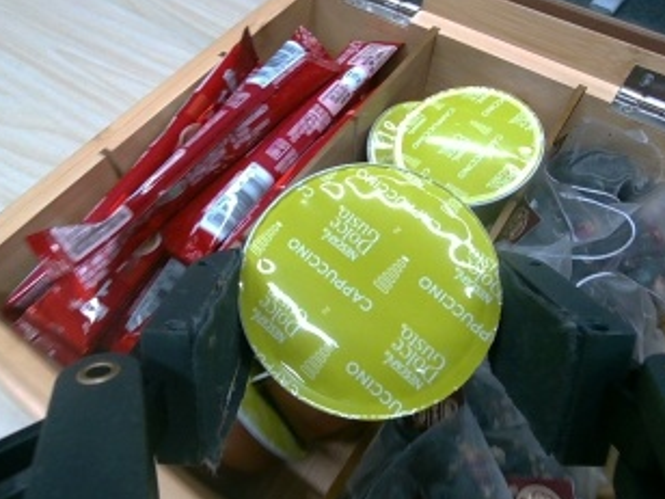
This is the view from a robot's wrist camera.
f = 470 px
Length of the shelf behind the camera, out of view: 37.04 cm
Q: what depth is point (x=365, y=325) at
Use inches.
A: 3.4
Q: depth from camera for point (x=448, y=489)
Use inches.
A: 5.4
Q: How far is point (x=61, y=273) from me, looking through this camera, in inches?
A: 5.9
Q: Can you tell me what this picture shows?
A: A dark two-fingered gripper holds a green-lidded cappuccino capsule above a wooden box with compartments of red stick packets, more capsules and sheer bags.
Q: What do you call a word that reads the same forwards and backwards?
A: A word that reads the same in both directions is called a palindrome.
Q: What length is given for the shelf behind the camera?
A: The shelf's length is given as 37.04 cm.
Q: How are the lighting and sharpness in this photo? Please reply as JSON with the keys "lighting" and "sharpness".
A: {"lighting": "bright, with shiny reflections on the foil lids and red packets", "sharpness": "slightly soft, but the larger lettering is readable"}
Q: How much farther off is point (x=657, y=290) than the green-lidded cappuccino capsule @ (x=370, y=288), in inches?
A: 3.4
